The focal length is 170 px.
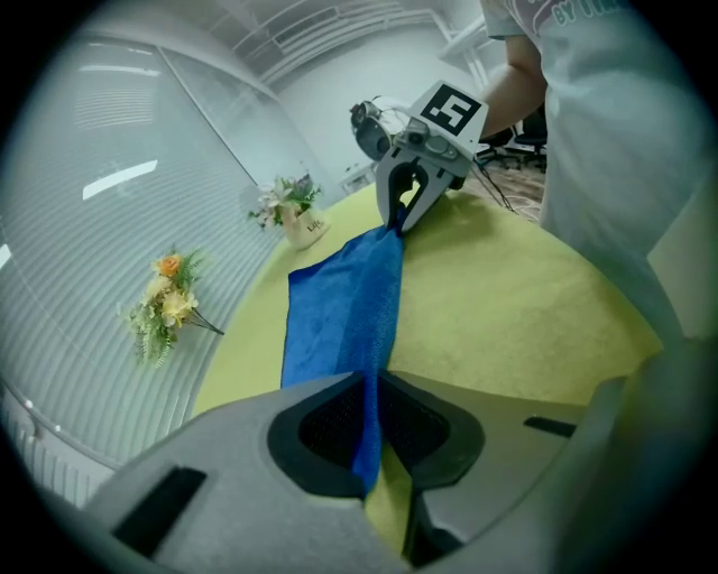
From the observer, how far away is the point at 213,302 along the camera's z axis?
366 millimetres

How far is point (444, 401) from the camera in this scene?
65mm

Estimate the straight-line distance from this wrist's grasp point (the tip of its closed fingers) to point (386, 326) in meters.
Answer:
0.034

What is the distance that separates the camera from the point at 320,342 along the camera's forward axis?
156mm

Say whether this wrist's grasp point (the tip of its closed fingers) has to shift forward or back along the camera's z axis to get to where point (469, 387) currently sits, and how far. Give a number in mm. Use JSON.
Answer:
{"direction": "back", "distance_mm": 27}

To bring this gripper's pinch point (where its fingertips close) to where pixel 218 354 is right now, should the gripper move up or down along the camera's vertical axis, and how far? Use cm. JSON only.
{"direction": "down", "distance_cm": 9.6}

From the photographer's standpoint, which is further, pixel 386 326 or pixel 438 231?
pixel 438 231

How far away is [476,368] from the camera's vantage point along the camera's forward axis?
0.087 metres

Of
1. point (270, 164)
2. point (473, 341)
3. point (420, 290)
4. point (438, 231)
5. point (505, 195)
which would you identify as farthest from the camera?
point (505, 195)

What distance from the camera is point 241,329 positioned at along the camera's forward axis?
305 mm

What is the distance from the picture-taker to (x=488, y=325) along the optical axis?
100 mm

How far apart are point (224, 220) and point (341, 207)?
1.389ft

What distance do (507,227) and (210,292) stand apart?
0.616 meters

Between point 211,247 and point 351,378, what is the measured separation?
22.82 inches

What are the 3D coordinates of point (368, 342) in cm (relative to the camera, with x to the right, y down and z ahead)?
(0.3, 4.4, 13.1)

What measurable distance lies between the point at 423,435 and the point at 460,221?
0.712 ft

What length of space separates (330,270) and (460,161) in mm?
226

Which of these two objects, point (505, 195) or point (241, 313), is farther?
point (505, 195)

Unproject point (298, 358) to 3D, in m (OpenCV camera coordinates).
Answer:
(-0.066, 0.072, 0.156)

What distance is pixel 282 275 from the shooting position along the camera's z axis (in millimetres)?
381

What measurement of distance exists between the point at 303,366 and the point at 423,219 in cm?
24.3

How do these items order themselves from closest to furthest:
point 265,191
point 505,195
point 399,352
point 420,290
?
point 399,352
point 420,290
point 265,191
point 505,195

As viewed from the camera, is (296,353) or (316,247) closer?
(296,353)

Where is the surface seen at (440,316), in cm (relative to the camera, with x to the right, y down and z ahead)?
(5.9, 2.3, 12.4)

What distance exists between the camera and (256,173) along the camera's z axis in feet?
2.368

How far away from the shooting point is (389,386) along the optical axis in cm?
9.1

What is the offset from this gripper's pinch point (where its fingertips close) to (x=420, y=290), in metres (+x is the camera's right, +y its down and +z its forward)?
(0.043, -0.050, 0.041)
